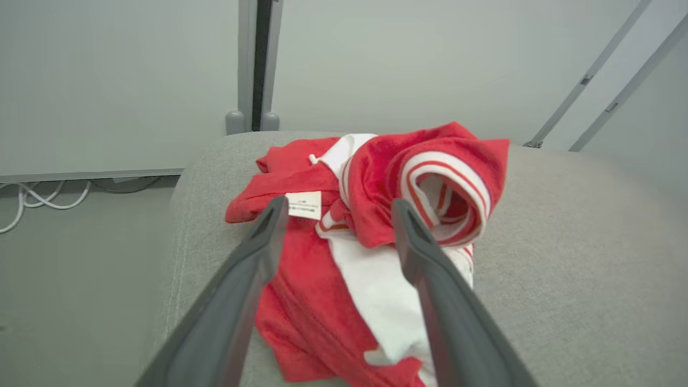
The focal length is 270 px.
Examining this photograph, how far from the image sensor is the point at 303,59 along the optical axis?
0.541m

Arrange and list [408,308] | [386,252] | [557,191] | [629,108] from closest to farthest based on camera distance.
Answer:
[408,308] < [386,252] < [557,191] < [629,108]

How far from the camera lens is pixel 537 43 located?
2.245ft

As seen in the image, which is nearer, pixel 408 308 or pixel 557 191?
pixel 408 308

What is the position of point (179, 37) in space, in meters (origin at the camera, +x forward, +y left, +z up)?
(0.446, 0.283, 0.271)

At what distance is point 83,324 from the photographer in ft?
1.377

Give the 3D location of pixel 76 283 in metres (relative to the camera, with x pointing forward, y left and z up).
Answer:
(0.461, 0.492, -0.169)

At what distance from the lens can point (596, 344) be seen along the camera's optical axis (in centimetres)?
20.7

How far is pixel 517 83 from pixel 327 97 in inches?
23.55

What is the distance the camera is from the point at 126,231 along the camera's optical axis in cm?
56.0

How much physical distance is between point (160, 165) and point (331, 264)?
2.009 feet

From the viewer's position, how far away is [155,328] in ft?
0.588

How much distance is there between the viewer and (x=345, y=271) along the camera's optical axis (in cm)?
15.3

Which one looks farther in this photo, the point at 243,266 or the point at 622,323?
the point at 622,323

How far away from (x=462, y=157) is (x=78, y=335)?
0.623m

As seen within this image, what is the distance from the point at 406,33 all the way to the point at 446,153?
21.74 inches

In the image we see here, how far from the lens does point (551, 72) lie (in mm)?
781

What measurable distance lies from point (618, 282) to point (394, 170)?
0.318 metres

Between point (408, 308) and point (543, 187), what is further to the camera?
point (543, 187)

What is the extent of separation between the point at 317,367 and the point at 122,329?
0.475m

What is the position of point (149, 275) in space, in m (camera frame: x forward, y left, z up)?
(0.507, 0.380, -0.164)

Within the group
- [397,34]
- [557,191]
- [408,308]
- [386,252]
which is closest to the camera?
[408,308]

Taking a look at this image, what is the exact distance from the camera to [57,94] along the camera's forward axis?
434 mm
